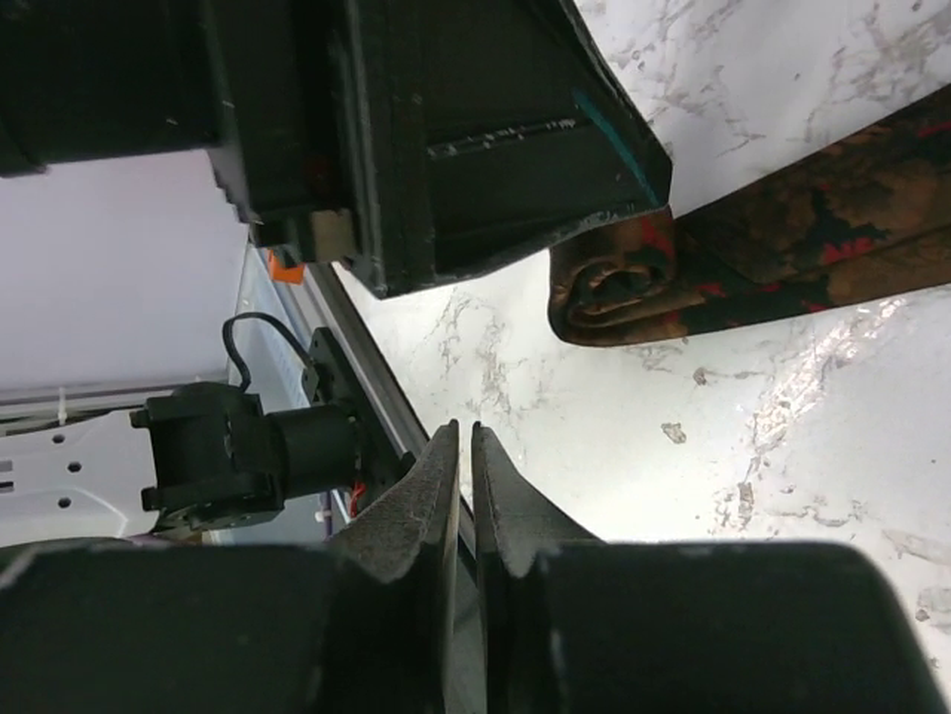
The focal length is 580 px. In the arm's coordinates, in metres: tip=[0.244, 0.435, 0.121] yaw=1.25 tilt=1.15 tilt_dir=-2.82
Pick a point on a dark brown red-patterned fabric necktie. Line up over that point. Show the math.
Dark brown red-patterned fabric necktie: at (847, 226)
Going straight down, the gripper lands at: (699, 405)
Gap right in the image ≈ 0.056 m
Gap up in the image ≈ 0.054 m
Image right, in the arm's axes = (cos(yaw), sin(yaw)) = (cos(1.25), sin(1.25)) = (0.315, 0.949)
Image up, in the arm's axes = (-sin(yaw), cos(yaw)) = (-0.949, 0.315)
Move = gap right · image right + gap up · image up = 0.056 · (0.315, 0.949) + 0.054 · (-0.949, 0.315) = (-0.034, 0.070) m
New position = tip + move = (0.244, 0.435) + (-0.034, 0.070) = (0.210, 0.505) m
Length of the move = √((-0.034)² + 0.070²) = 0.078 m
Lined up before moving (within 0.02 m)? 0.078 ≥ 0.02, so no
